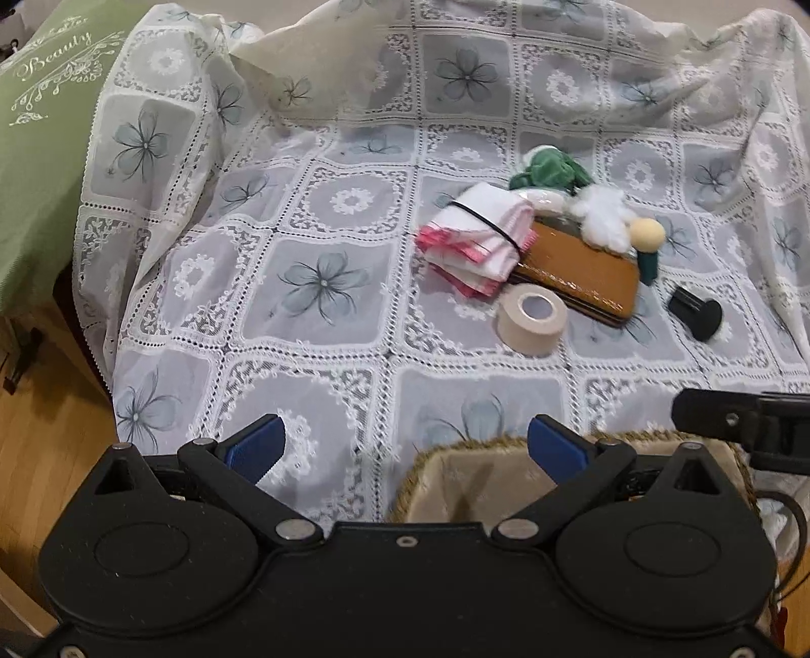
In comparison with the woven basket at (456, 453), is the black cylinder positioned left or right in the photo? right
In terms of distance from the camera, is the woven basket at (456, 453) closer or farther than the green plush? closer
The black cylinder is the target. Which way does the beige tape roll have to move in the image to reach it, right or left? right
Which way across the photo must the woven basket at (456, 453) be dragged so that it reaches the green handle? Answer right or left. right
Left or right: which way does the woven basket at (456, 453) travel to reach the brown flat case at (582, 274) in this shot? right
